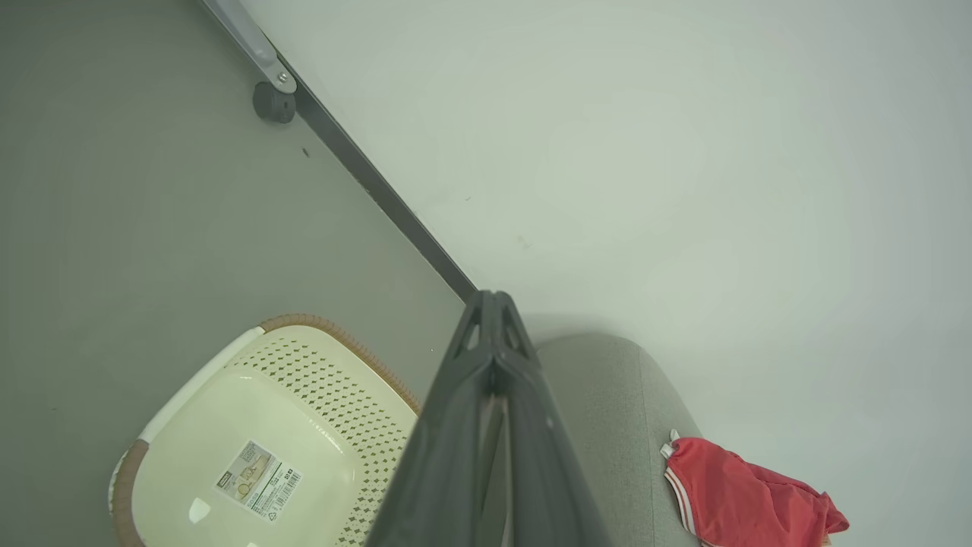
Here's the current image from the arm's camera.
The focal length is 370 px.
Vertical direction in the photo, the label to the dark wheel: up.
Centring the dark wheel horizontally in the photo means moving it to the right.
